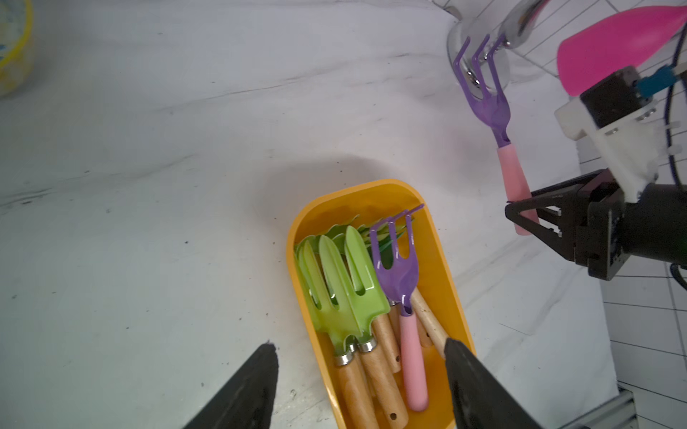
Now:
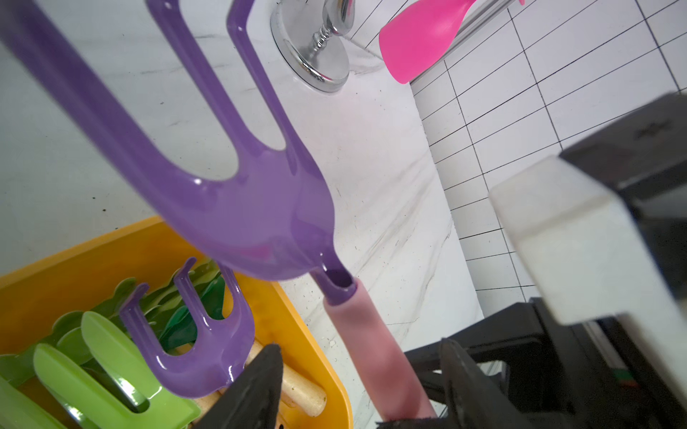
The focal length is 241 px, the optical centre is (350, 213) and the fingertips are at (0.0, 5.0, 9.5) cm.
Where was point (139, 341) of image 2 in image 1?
[371, 249]
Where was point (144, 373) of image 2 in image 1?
[366, 273]
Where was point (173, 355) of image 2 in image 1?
[383, 267]
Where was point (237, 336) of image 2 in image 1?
[408, 274]
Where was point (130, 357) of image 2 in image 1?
[362, 260]
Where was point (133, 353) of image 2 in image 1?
[365, 258]
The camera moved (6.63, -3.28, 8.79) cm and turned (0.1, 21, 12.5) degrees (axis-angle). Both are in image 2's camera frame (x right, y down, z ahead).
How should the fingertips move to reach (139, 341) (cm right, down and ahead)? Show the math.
Match in image 1: (371, 249)
Lens distortion: small
Without the rotation = (371, 249) rotated by (-0.1, -21, -12.5) degrees = (289, 255)
Shift in x = 289 - 139 = 150 px
Pixels from centre = 289 - 350 = -61 px
Depth = (focal length · move right - pixels from centre · move ahead) / shift = (241 · 6.63 - (-61) · 8.79) / 150 = (1597.83 - (-536.19)) / 150 = 2134.02 / 150 = 14.2 cm
Right of the camera ≈ -12.5 cm
Down from the camera ≈ 7.1 cm
From the fingertips = (right, down, depth) - fingertips = (-12.5, 7.1, 14.2) - (0.0, 5.0, 9.5) = (-12.5, 2.1, 4.7) cm
Between the fingers? no
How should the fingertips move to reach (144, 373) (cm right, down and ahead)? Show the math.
Match in image 1: (366, 273)
Lens distortion: small
Without the rotation = (366, 273) rotated by (-0.1, -21, -12.5) degrees = (290, 280)
Shift in x = 290 - 144 = 146 px
Pixels from centre = 290 - 350 = -60 px
Depth = (focal length · move right - pixels from centre · move ahead) / shift = (241 · 6.63 - (-60) · 8.79) / 146 = (1597.83 - (-527.4)) / 146 = 2125.23 / 146 = 14.6 cm
Right of the camera ≈ -12.6 cm
Down from the camera ≈ 9.1 cm
From the fingertips = (right, down, depth) - fingertips = (-12.6, 9.1, 14.6) - (0.0, 5.0, 9.5) = (-12.6, 4.1, 5.1) cm
Between the fingers? no
